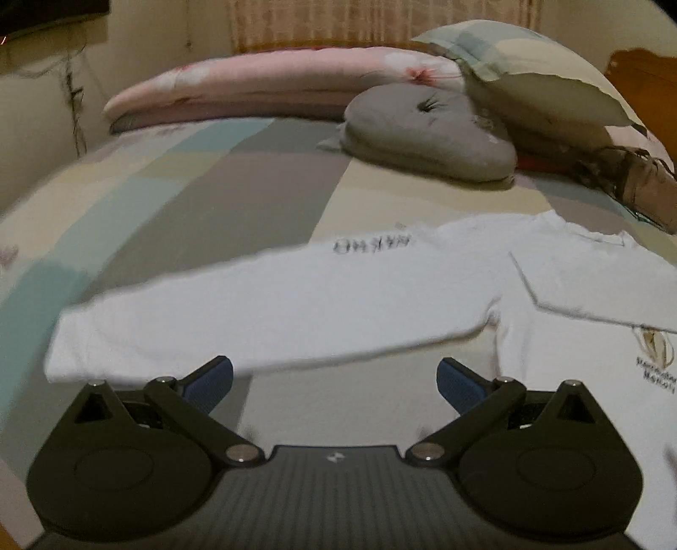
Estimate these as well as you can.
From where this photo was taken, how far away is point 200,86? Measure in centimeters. Point 200,86 sits about 68.8 cm away.
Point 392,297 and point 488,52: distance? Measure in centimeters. About 52.3 cm, straight-line.
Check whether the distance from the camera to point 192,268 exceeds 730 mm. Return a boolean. False
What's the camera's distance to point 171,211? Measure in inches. 15.0 in, roughly.
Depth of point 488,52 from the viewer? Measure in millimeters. Roughly 415 mm.
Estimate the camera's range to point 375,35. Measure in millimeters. It's about 1679 mm away.
